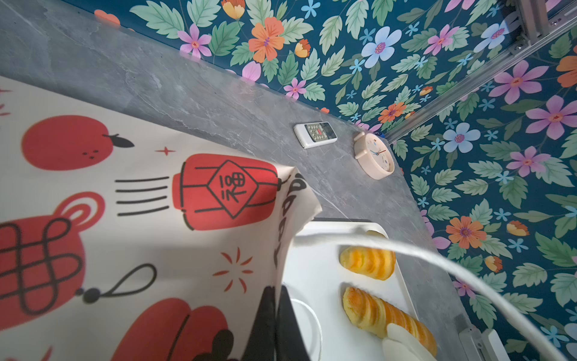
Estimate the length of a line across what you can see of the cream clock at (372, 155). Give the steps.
Physical size ≈ 13.2 cm
Edges: (358, 134), (386, 175)
Apparent size = sqrt((386 - 358)^2 + (175 - 134)^2) = 50 px
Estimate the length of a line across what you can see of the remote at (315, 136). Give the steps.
Physical size ≈ 5.7 cm
Edges: (313, 123), (318, 146)
Apparent size = sqrt((318 - 313)^2 + (146 - 123)^2) = 24 px
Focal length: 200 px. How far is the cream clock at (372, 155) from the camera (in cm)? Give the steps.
Distance = focal length * physical size / apparent size = 200 * 13.2 / 50 = 52.8 cm
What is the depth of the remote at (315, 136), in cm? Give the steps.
Distance = focal length * physical size / apparent size = 200 * 5.7 / 24 = 47.5 cm
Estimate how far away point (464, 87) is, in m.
0.608
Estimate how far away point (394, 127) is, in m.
0.750
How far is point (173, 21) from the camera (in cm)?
34.7
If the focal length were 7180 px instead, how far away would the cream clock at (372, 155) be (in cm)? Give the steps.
Distance = focal length * physical size / apparent size = 7180 * 13.2 / 50 = 1895.5 cm
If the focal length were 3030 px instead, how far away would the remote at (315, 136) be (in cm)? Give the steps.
Distance = focal length * physical size / apparent size = 3030 * 5.7 / 24 = 719.6 cm
